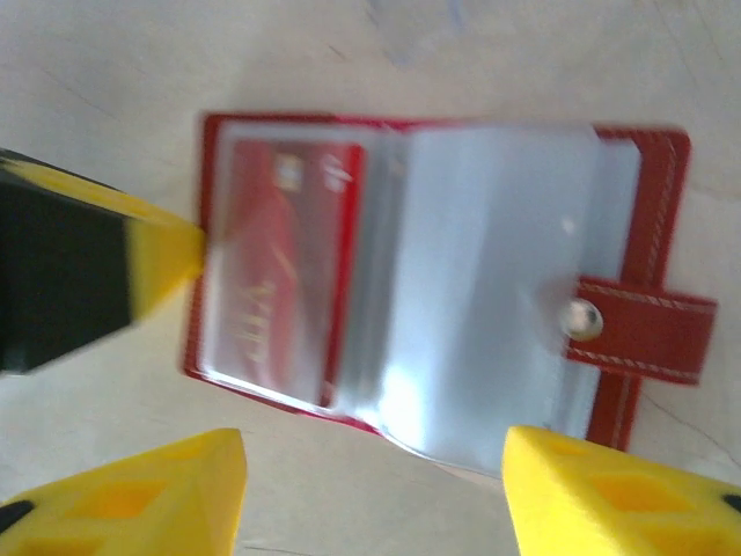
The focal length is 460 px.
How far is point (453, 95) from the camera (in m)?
0.14
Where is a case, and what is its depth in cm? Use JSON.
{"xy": [433, 286], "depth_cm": 13.9}
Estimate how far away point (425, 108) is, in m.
0.14
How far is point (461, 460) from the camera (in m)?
0.13
